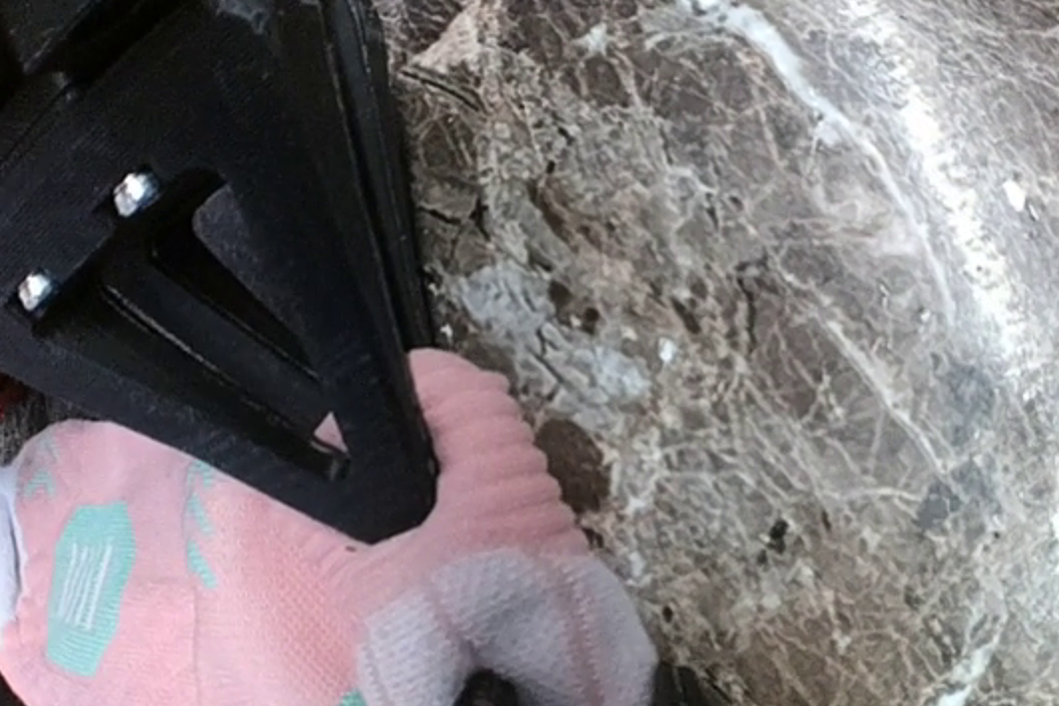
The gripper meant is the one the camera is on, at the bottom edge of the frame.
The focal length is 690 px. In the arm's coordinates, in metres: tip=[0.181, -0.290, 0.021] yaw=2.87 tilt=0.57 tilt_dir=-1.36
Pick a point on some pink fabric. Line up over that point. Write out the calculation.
Pink fabric: at (260, 623)
Spot straight below the gripper: (586, 698)
Gap right in the image ≈ -0.057 m
Gap up in the image ≈ 0.006 m
Image right, in the arm's axes = (cos(yaw), sin(yaw)) = (cos(2.87), sin(2.87)) = (-0.963, 0.268)
Image up, in the arm's axes = (-sin(yaw), cos(yaw)) = (-0.268, -0.963)
Move = gap right × image right + gap up × image up = -0.057 × (-0.963, 0.268) + 0.006 × (-0.268, -0.963) = (0.053, -0.021) m
Target = tip + move = (0.181, -0.290) + (0.053, -0.021) = (0.234, -0.311) m
Distance to move = √(0.053² + (-0.021)²) = 0.057 m
Lined up before the move (within 0.02 m)? 0.057 ≥ 0.02, so no
